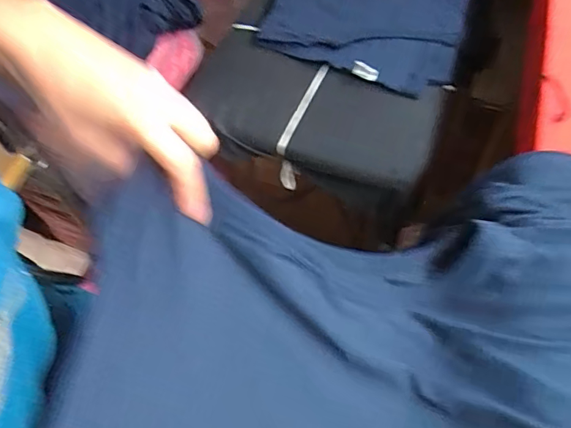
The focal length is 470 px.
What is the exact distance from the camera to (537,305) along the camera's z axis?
0.329m

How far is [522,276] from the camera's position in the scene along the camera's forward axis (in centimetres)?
34.0

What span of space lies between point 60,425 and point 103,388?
0.027 metres

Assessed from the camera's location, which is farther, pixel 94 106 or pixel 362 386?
pixel 362 386

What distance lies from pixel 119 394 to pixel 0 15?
231 mm

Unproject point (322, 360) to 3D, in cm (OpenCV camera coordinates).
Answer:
(2.6, 10.1, 32.0)

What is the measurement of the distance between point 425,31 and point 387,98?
145 mm

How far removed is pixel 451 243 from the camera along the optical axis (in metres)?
0.382

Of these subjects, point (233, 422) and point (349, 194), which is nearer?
point (233, 422)

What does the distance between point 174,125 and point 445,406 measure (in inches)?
10.22

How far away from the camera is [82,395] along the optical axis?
10.39 inches

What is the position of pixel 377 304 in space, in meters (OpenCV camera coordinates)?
(0.072, 0.071, 0.361)

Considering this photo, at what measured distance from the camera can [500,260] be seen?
35.0cm

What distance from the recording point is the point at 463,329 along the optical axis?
34.0 cm

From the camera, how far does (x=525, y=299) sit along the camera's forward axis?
33.4 cm

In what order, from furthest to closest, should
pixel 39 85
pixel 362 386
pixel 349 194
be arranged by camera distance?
pixel 349 194, pixel 362 386, pixel 39 85

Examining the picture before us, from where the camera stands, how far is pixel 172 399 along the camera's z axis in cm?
28.4

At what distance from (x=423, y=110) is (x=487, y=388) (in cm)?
52.8

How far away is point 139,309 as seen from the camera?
11.23 inches

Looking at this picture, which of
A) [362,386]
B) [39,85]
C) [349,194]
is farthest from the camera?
[349,194]

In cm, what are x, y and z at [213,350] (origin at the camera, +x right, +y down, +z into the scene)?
(-4.5, 8.7, 29.7)

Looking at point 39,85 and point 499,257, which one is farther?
point 499,257

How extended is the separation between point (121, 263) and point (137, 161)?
2.62 inches
